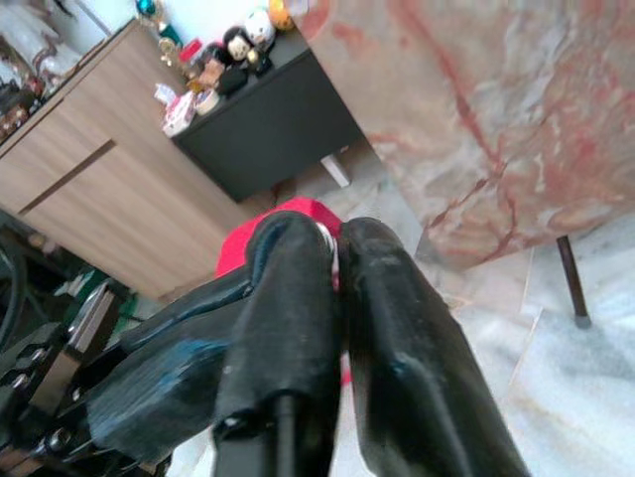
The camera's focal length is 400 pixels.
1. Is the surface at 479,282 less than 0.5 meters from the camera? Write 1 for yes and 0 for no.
0
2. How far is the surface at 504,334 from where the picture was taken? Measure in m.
0.887 meters
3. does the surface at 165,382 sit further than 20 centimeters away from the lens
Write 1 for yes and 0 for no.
0
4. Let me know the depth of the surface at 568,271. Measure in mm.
758 millimeters
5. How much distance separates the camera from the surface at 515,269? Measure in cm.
96.4 centimeters
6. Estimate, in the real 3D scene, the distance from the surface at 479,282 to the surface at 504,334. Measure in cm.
15.3 centimeters
